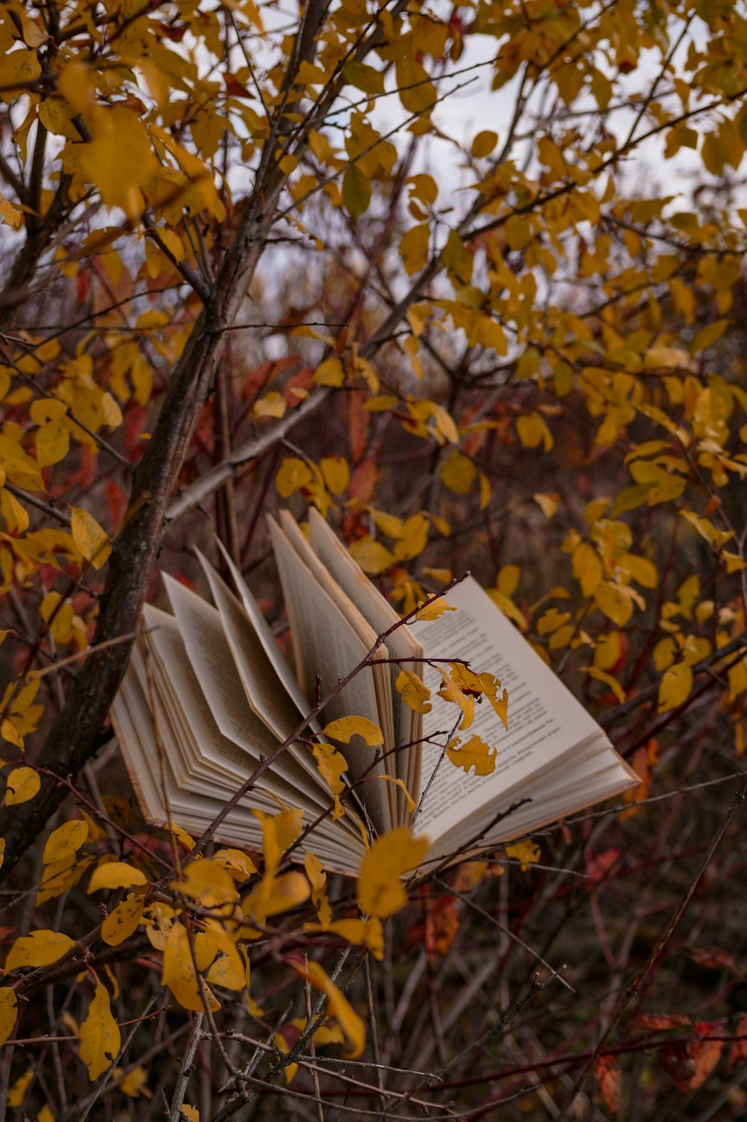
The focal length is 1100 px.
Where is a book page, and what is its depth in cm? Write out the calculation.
Pixel: (332, 664)
Opposite edges: (272, 518), (391, 828)
Span in pixels = √((391 - 272)² + (828 - 518)²) = 332 px
Physical span ≈ 16.2 cm
Distance from the camera = focal length × physical span / span in pixels = 1100 × 16.2 / 332 = 53.7 cm
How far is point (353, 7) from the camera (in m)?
0.537
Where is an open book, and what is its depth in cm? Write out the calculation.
Pixel: (261, 706)
Opposite edges: (125, 679), (633, 773)
Span in pixels = √((633 - 125)² + (773 - 679)²) = 517 px
Physical span ≈ 25.4 cm
Distance from the camera = focal length × physical span / span in pixels = 1100 × 25.4 / 517 = 54.0 cm
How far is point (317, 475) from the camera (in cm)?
65.0
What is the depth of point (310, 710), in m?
0.541
